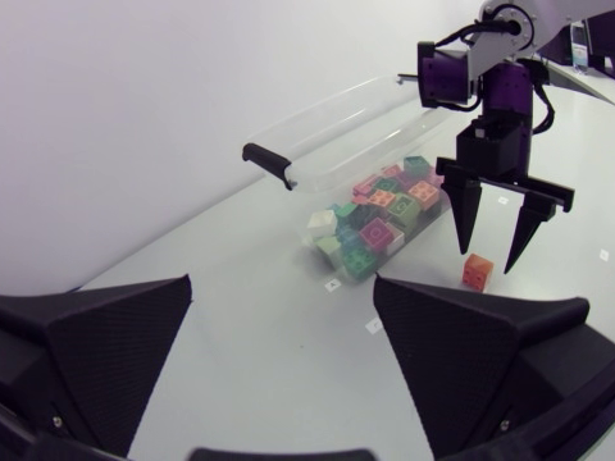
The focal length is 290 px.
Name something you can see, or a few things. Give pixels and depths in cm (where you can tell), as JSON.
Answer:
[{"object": "black handle", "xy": [269, 165], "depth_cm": 27.2}, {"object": "clear container", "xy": [331, 128]}, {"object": "orange duplo brick", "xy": [477, 270], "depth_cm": 27.9}]

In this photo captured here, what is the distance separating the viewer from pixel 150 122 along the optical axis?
1.648ft

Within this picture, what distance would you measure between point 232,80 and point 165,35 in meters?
0.18

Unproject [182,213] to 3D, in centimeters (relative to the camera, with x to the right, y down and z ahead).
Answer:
(-28.6, -3.7, 62.2)

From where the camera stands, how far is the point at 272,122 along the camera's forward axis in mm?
640

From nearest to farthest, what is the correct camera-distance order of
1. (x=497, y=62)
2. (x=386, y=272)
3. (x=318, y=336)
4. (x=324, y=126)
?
1. (x=497, y=62)
2. (x=318, y=336)
3. (x=386, y=272)
4. (x=324, y=126)

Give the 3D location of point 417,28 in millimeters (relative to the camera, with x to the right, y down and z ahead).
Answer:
(369, -630, 717)

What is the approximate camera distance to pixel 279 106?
0.63m

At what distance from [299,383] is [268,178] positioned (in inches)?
18.80

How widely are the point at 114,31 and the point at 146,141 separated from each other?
0.25 m

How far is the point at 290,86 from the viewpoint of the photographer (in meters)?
0.62

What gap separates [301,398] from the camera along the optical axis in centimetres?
26.3

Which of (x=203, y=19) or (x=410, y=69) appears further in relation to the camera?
(x=410, y=69)

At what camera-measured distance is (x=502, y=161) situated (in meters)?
0.19

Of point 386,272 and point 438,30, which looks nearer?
point 386,272

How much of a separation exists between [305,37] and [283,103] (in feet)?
0.57

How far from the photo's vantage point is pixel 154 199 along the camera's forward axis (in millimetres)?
576

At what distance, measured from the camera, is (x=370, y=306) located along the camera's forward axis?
0.33m
